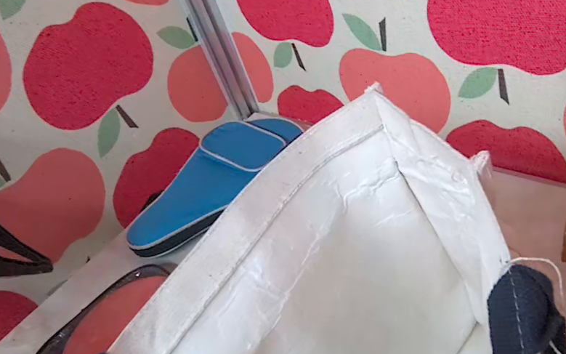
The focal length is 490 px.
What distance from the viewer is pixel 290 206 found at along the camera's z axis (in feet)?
1.126

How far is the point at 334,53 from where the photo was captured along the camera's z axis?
760 millimetres

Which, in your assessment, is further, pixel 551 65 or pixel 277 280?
pixel 551 65

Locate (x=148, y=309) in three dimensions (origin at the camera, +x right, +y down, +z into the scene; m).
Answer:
(-0.072, 0.070, 0.293)

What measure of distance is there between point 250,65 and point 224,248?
657 millimetres

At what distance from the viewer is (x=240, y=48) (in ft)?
3.019

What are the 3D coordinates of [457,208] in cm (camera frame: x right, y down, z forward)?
(11.7, 1.9, 30.8)

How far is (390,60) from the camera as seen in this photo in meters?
0.689

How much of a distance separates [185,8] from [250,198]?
628mm

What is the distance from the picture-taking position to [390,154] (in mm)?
357

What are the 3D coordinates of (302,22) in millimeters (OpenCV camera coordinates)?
(38, -219, 771)

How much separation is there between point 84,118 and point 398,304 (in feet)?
1.896

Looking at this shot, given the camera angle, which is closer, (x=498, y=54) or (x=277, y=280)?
(x=277, y=280)

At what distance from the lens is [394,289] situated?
37.8cm

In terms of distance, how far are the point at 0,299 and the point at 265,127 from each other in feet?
1.379

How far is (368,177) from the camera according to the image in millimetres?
365

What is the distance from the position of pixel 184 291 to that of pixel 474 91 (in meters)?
0.474

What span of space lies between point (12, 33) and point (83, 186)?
210mm

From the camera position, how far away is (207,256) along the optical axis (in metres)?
0.312

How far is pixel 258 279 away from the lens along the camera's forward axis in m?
0.313
